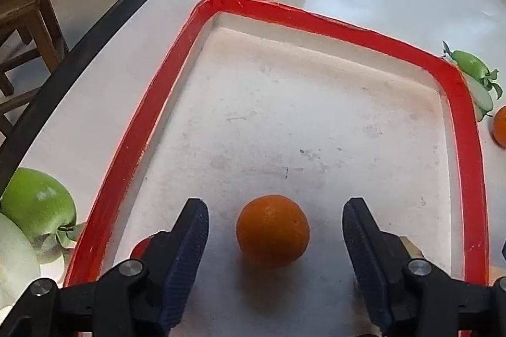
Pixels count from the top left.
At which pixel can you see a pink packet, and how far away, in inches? not in view
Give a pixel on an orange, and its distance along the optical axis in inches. (x=273, y=231), 5.3 inches
